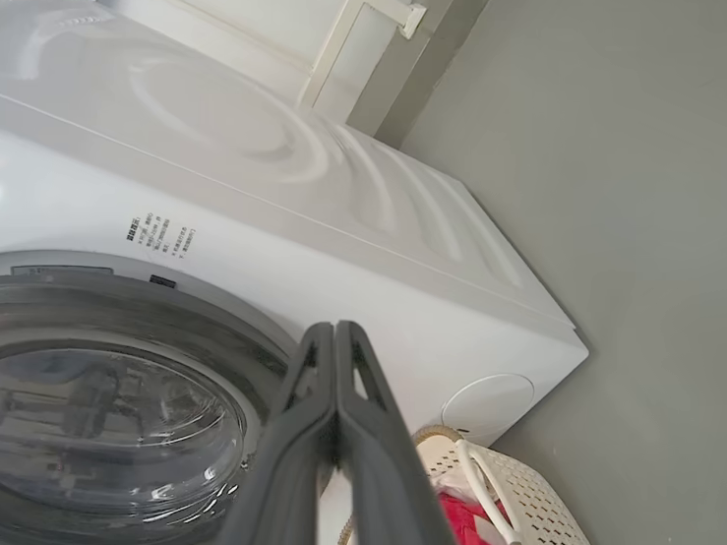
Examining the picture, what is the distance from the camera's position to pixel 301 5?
1.053m

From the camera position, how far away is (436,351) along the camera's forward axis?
1.551 ft

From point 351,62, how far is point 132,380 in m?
0.926

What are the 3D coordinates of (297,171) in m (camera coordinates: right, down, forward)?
(-0.069, -0.104, 0.494)

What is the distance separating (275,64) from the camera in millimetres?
1117

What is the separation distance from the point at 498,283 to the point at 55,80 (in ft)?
1.520

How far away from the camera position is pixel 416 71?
3.342ft

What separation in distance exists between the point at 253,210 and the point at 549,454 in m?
0.412

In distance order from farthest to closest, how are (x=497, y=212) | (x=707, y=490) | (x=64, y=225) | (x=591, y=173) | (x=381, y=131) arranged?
(x=381, y=131) → (x=497, y=212) → (x=591, y=173) → (x=707, y=490) → (x=64, y=225)

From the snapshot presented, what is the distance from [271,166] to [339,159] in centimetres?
14.0

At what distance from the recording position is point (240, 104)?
56.7cm

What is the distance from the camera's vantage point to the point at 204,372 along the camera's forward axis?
1.343 feet

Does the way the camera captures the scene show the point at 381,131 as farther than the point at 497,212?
Yes

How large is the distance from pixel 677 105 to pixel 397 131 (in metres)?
0.629

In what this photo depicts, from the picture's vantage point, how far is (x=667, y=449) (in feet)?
1.456

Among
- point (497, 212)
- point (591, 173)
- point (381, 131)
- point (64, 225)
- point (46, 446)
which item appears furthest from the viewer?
point (381, 131)

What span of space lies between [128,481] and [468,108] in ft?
2.655

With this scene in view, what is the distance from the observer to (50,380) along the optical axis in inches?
17.75

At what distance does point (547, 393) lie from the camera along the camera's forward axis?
1.883ft

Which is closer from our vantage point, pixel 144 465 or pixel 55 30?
pixel 55 30

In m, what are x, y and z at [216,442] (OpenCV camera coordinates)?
(-0.171, 0.197, 0.554)

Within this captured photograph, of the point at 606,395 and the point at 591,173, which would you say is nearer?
the point at 606,395

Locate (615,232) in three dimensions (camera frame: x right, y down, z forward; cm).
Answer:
(27.6, -4.4, 55.8)
